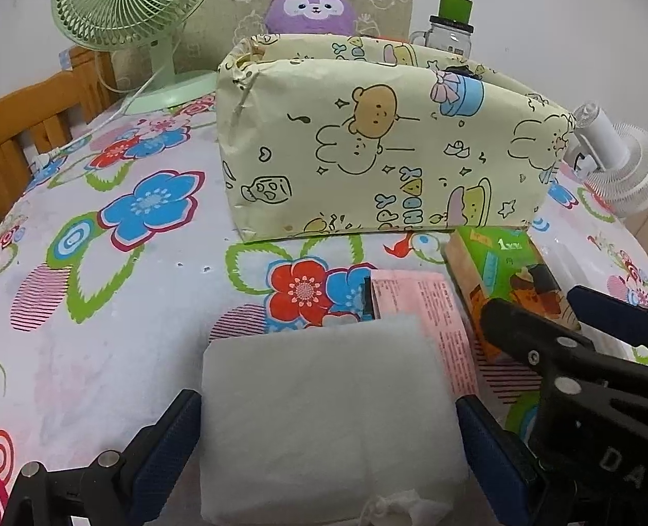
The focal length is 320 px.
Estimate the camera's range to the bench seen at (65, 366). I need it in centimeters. 11.3 cm.
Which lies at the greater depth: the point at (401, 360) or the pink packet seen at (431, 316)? Farther: the pink packet seen at (431, 316)
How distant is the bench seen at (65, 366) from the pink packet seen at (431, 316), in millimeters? 182 mm
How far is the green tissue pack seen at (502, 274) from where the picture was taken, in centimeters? 13.6 cm from the camera.
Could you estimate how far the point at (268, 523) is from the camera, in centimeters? Estimated at 6.8 cm.
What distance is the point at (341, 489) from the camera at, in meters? I'd say 0.071 m.
